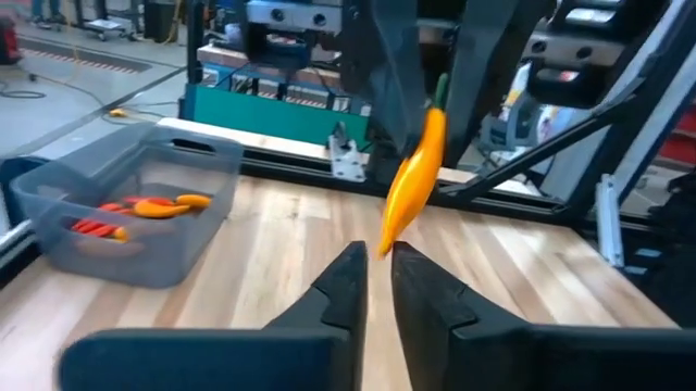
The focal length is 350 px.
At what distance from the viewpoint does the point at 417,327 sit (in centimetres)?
7.7

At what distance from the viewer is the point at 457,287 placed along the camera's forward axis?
0.243ft

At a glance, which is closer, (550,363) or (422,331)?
(550,363)

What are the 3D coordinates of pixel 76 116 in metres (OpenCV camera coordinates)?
(-2.035, -0.609, 2.593)

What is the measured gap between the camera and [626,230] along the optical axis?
644mm

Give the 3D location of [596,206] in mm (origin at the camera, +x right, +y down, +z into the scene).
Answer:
(420, 14, 595)

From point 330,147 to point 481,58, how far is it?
551 millimetres

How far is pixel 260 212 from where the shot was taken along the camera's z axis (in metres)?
0.466

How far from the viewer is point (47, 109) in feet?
8.511

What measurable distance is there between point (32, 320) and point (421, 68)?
335mm

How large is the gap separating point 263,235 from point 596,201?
55.1 cm

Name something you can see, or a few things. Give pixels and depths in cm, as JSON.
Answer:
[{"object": "small orange pepper", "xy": [411, 178], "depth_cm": 10.7}, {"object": "translucent grey basket", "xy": [163, 235], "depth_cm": 30.1}]

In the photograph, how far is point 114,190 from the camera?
425 millimetres

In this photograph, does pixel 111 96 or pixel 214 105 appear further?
pixel 111 96

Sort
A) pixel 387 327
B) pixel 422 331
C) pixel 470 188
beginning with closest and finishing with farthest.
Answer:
pixel 422 331 → pixel 387 327 → pixel 470 188

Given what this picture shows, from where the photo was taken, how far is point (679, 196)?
0.664 m

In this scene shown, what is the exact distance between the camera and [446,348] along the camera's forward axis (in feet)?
0.198

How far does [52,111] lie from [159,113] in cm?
70.3
